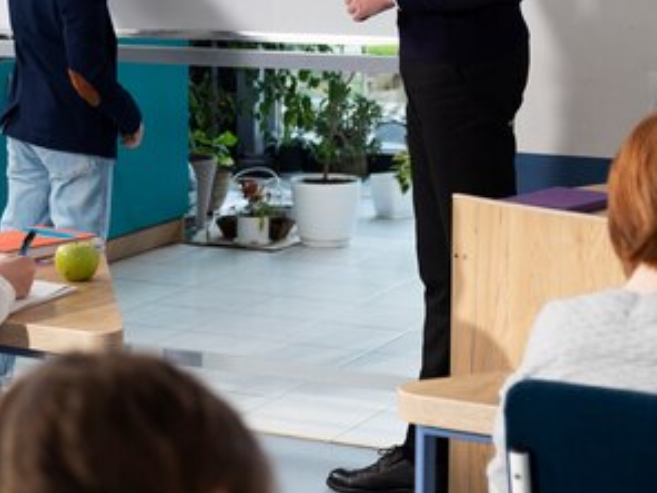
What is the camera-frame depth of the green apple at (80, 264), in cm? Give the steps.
Edge pixels: (54, 261), (100, 261)
Real size parallel to the image plane ~ 7.5 cm
Size in pixels = 100 - 54 = 46 px
Focal length ~ 1940 px
Depth = focal length * real size / size in pixels = 1940 * 7.5 / 46 = 316.3 cm
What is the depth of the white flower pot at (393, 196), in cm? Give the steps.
Edge pixels: (390, 171), (390, 220)
Real size parallel to the image plane ~ 21.4 cm
Size in pixels = 220 - 171 = 49 px
Depth = focal length * real size / size in pixels = 1940 * 21.4 / 49 = 847.3 cm
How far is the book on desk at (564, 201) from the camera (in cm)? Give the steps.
Edge pixels: (510, 201), (606, 195)
Real size parallel to the image plane ~ 17.5 cm
Size in pixels = sqrt((606 - 510)**2 + (201 - 195)**2) = 96 px
Depth = focal length * real size / size in pixels = 1940 * 17.5 / 96 = 353.6 cm
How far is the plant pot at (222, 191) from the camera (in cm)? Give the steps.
Edge pixels: (224, 166), (214, 214)
Real size parallel to the image plane ~ 20.3 cm
Size in pixels = sqrt((224 - 214)**2 + (214 - 166)**2) = 49 px
Depth = focal length * real size / size in pixels = 1940 * 20.3 / 49 = 803.7 cm
